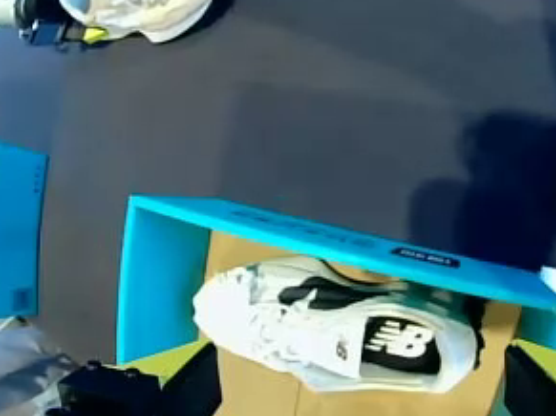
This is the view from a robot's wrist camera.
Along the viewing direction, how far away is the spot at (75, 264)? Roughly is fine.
618 mm
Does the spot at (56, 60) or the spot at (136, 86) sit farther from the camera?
the spot at (56, 60)
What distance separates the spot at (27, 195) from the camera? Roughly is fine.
639 mm
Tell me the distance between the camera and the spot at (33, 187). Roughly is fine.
649 mm
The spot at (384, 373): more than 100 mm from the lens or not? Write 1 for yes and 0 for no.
1
